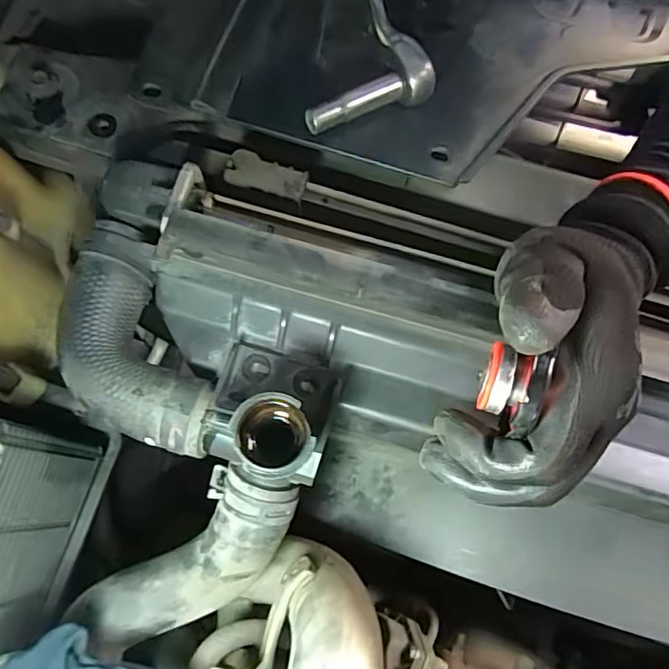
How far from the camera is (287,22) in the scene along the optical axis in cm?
38.8

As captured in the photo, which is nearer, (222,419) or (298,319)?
(222,419)

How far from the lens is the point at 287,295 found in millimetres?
319

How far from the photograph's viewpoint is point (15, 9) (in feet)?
1.313

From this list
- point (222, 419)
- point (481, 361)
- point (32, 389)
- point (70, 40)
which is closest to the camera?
point (222, 419)

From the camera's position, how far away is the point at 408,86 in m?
0.360

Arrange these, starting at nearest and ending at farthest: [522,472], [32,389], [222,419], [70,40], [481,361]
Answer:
1. [522,472]
2. [222,419]
3. [481,361]
4. [32,389]
5. [70,40]

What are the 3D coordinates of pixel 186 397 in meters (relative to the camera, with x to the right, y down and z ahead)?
(-0.081, 0.035, 0.297)

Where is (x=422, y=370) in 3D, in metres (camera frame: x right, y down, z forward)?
(0.051, 0.022, 0.319)

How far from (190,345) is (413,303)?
0.134 metres

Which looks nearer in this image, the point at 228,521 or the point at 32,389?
the point at 228,521

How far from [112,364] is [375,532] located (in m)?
0.213

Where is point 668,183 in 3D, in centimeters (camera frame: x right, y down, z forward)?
(14.9, -6.6, 25.3)

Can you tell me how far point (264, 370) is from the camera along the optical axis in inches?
12.61

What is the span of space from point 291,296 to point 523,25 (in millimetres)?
267

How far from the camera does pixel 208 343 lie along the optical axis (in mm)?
326

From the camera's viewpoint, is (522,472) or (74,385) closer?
(522,472)

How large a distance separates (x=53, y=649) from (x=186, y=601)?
0.226 feet

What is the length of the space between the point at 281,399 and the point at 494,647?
0.263 m

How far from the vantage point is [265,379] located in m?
0.318

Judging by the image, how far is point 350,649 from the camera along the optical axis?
253mm

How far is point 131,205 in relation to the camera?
1.066 feet

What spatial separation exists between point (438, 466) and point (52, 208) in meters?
0.343
